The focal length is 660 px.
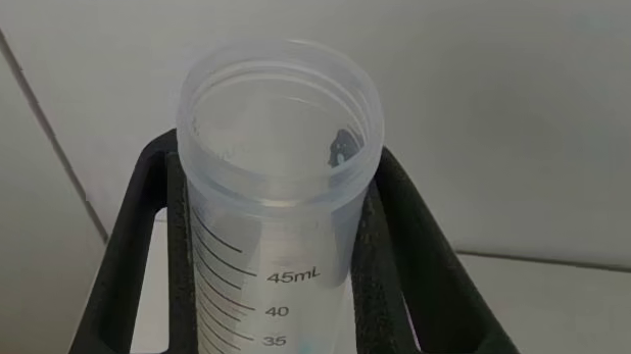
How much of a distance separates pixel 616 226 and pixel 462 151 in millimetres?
103

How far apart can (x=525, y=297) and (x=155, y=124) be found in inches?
9.22

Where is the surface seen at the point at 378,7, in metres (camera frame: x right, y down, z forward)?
(0.025, -0.070, 0.277)

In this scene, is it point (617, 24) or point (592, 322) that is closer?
point (617, 24)

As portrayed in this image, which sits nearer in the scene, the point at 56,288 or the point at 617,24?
the point at 617,24

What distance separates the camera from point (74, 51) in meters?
0.315

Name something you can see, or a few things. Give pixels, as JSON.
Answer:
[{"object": "emptied test tube", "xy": [279, 237]}]

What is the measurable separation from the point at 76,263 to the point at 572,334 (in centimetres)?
36.4

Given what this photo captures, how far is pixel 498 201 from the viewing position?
1.232 ft

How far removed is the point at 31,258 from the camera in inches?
21.04

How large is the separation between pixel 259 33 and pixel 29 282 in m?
0.409

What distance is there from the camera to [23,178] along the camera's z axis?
0.424 m

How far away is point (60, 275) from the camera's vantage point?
55.1 centimetres

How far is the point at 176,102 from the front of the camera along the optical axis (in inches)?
13.23

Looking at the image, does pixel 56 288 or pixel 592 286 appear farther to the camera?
pixel 56 288

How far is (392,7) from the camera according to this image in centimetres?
27.6

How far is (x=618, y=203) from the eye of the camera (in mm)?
365

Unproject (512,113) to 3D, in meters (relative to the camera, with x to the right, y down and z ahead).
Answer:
(0.088, -0.029, 0.320)
